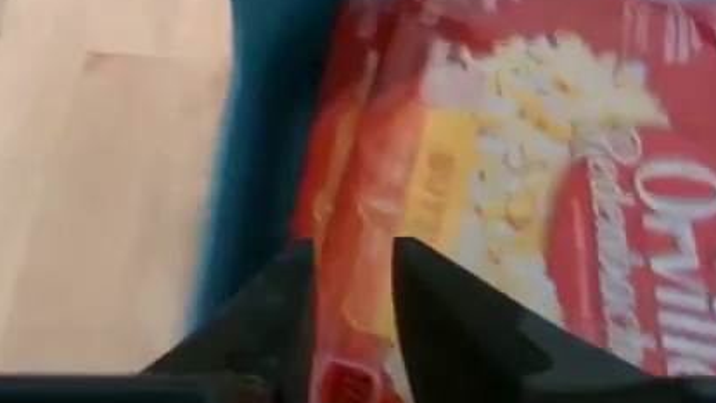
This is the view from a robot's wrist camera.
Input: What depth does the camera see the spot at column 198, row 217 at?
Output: It's roughly 0.21 m from the lens.
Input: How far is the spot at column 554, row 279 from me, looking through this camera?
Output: It's roughly 0.12 m from the lens.
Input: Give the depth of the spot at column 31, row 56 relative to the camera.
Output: It's 0.23 m away.
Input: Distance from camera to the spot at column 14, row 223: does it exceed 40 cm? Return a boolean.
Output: False
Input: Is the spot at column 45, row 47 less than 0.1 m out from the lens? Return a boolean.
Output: False
